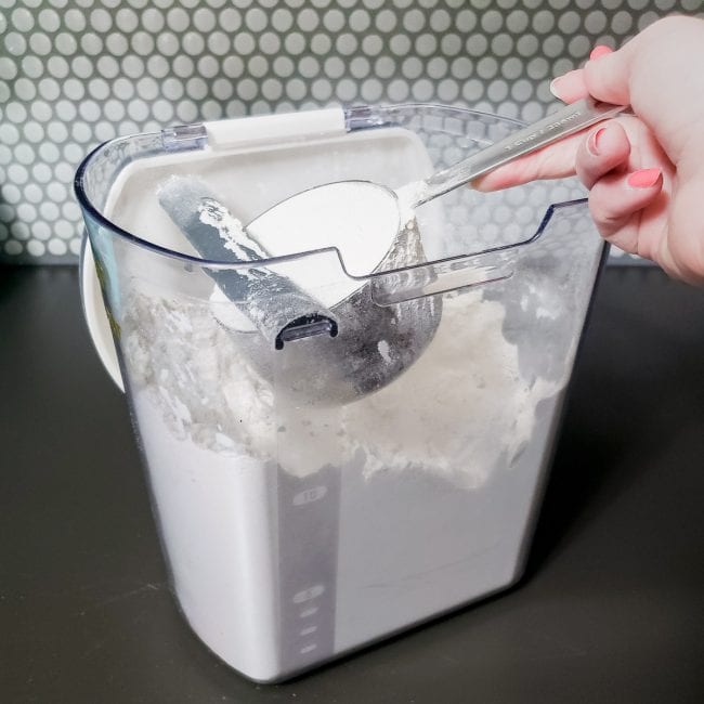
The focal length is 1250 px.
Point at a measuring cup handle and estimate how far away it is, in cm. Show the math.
Pixel: (520, 145)
Opposite edges: (416, 204), (624, 106)
Size in the image = sqrt((624 - 416)^2 + (204 - 106)^2) = 230 px
True size ≈ 10.3 cm
Depth = focal length * true size / size in the image = 1250 * 10.3 / 230 = 56.0 cm
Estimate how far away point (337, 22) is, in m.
0.82
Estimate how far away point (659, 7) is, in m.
0.83
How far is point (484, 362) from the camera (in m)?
0.57
